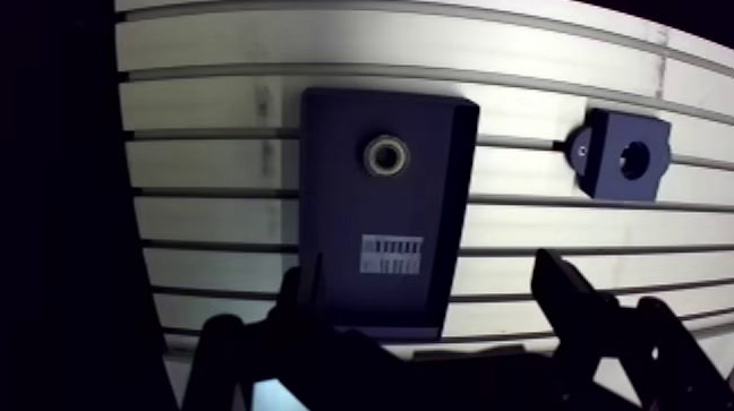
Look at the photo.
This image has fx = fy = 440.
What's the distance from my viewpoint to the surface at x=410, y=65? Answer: It's 31.2 cm away.
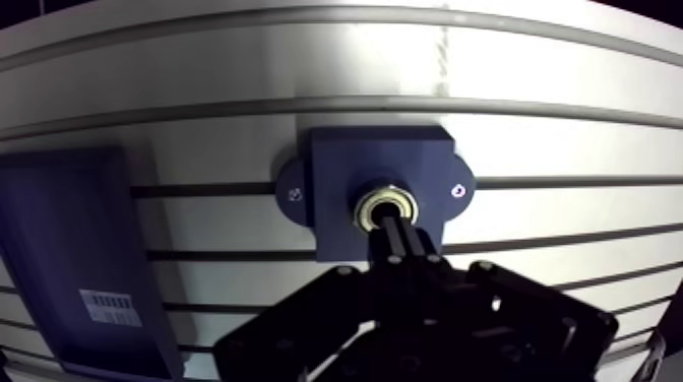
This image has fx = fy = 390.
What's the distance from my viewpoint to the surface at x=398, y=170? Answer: It's 20.2 cm away.
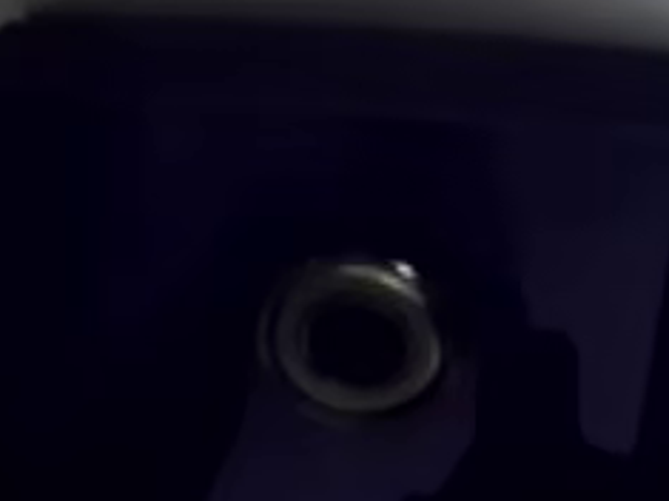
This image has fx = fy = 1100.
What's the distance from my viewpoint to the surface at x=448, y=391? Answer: It's 19.3 cm away.
